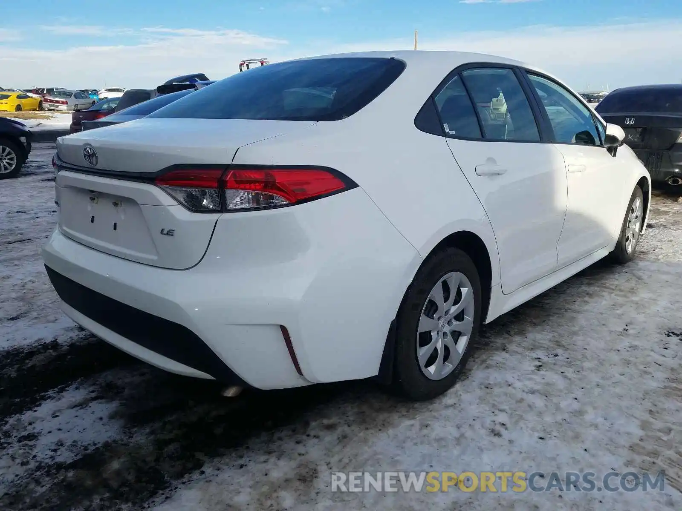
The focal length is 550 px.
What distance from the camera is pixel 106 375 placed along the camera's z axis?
2.72 metres

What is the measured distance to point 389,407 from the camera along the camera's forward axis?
7.97ft

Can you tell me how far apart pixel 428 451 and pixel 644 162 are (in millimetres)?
5703

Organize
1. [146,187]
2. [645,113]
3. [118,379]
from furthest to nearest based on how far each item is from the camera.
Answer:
1. [645,113]
2. [118,379]
3. [146,187]

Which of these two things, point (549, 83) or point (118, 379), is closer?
point (118, 379)

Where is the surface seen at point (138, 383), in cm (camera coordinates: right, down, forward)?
(-97, 62, 265)

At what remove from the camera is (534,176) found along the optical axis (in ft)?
9.27

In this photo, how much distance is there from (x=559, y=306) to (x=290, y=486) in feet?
7.64

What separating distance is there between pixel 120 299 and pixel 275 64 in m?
1.62

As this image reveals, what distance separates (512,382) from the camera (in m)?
2.60

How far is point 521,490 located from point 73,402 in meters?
1.92

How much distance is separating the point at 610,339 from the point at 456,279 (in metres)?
1.22

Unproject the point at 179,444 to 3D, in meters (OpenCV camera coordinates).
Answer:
(-0.64, 0.74, 2.17)

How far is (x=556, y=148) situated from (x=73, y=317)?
104 inches

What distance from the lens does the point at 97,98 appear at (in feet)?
121

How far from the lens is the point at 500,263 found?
8.76 ft

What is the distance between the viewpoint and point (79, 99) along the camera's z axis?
35500 millimetres

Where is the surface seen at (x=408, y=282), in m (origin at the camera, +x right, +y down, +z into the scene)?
(0.26, 0.11, 2.12)

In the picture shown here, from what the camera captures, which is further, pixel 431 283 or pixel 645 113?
pixel 645 113

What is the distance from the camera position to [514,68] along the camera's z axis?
3.08 metres

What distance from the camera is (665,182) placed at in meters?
6.65

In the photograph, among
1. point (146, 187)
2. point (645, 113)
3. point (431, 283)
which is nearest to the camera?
point (146, 187)

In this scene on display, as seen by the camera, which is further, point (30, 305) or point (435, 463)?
point (30, 305)
